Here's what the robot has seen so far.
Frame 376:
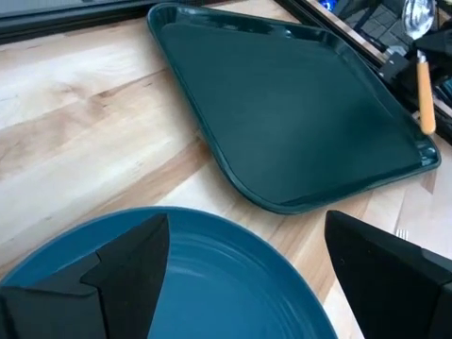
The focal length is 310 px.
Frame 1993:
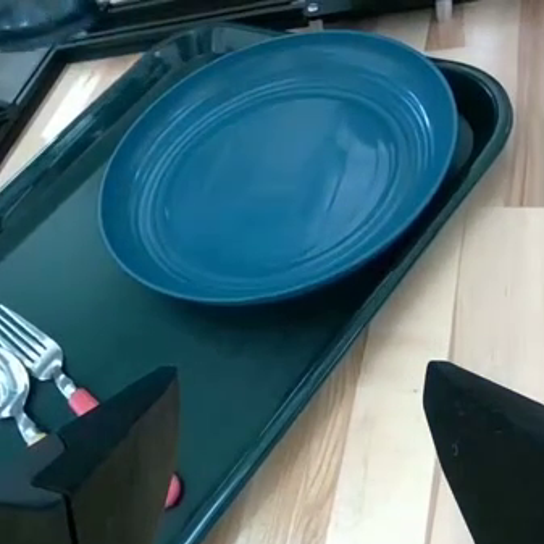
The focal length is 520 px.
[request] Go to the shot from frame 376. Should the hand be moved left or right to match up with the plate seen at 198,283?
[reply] left
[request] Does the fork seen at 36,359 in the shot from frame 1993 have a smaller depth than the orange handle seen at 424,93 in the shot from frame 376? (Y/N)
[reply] Y
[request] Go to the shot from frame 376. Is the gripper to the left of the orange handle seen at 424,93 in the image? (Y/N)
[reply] Y
